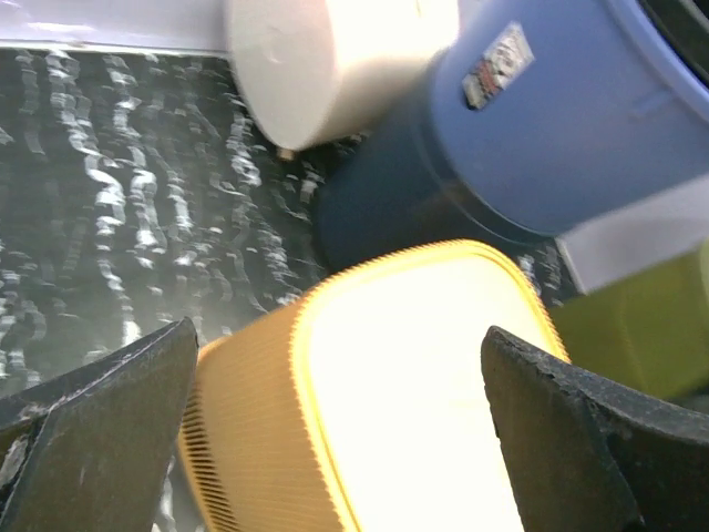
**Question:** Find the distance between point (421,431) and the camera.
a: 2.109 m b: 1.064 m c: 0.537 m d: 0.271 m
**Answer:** d: 0.271 m

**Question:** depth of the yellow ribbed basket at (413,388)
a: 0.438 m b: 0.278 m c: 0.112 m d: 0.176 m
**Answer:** b: 0.278 m

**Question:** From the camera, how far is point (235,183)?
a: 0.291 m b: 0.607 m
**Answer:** b: 0.607 m

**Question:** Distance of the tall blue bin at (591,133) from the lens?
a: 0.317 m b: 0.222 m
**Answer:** a: 0.317 m

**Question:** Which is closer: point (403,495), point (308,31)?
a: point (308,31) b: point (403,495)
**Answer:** b: point (403,495)

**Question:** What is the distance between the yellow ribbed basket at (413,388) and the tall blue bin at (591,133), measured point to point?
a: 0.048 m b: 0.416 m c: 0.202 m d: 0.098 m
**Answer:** c: 0.202 m

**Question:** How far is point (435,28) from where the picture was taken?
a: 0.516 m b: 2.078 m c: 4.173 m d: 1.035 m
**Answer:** a: 0.516 m

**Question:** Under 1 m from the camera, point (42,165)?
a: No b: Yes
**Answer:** b: Yes

